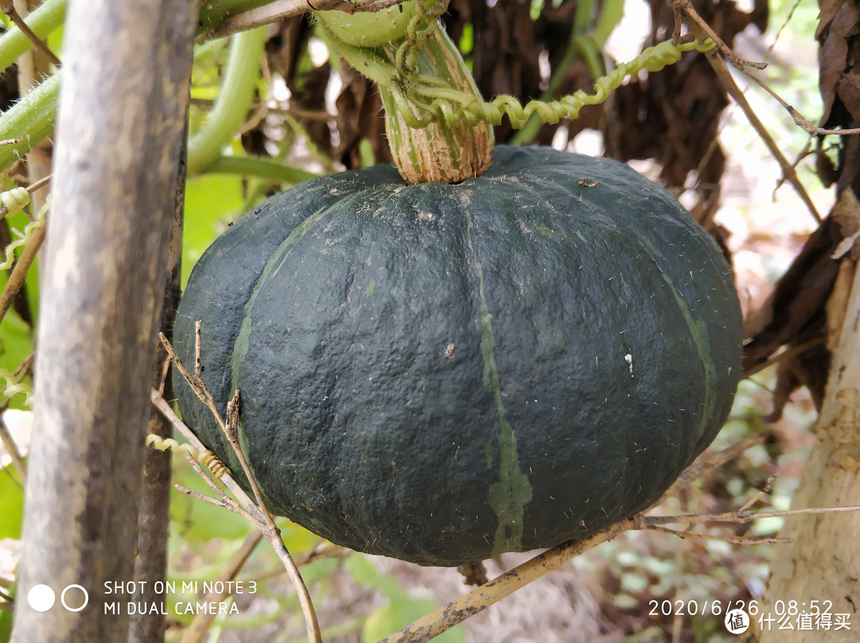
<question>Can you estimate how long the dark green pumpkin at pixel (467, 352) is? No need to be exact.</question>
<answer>approx. 18 centimetres</answer>
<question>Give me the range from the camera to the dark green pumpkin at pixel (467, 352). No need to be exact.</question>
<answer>approx. 28 centimetres</answer>
